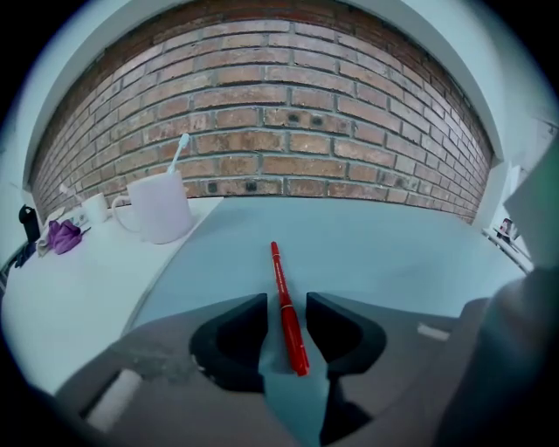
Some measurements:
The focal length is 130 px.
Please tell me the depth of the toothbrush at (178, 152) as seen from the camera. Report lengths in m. I'd estimate 0.162 m.
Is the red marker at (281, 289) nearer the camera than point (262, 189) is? yes
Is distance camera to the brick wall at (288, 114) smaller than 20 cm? no
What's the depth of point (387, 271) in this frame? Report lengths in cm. 13.2 cm.
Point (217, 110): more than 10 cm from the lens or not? yes
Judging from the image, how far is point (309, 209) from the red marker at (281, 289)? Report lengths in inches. Best guess: 8.4 in.
